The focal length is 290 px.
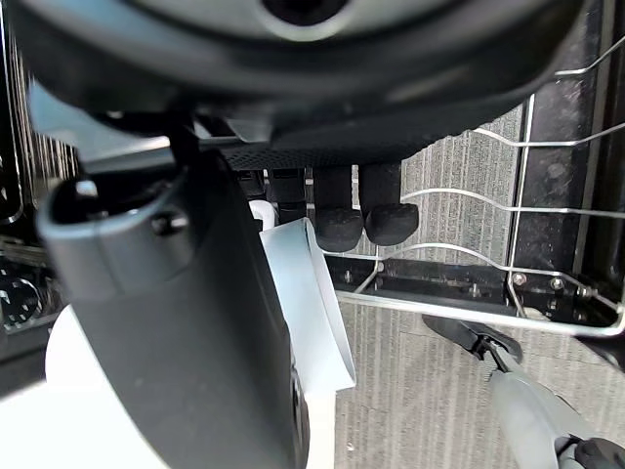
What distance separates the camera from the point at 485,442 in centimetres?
64.2

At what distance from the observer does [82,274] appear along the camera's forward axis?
4.3 centimetres

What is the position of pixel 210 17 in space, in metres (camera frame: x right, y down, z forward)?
(-0.013, -0.027, 0.036)

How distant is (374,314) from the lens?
699 millimetres

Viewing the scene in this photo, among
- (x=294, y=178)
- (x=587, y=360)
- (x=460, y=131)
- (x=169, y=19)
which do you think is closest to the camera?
(x=169, y=19)

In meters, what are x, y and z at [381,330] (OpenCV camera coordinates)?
(0.150, 0.216, 0.698)

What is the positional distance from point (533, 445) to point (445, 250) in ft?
1.03

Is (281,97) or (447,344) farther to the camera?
(447,344)

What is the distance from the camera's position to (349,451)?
78.9 centimetres

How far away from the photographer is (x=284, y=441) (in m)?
0.07

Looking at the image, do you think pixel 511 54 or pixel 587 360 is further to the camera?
pixel 587 360

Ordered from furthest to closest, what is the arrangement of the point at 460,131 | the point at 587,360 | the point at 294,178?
the point at 587,360 → the point at 294,178 → the point at 460,131

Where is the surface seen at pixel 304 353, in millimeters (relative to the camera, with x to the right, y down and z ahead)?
(-5, 40, 104)

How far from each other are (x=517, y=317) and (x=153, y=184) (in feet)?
0.55

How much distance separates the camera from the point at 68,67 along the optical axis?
0.129ft

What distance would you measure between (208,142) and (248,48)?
3.6 cm

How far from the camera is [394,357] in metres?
0.69

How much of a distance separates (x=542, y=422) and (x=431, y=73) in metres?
0.46

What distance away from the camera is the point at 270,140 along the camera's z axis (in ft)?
0.21

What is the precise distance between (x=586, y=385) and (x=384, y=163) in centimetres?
74.8

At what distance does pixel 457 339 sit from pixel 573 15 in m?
0.67

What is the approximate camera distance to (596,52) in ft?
0.52

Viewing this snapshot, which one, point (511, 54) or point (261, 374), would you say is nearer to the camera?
point (511, 54)
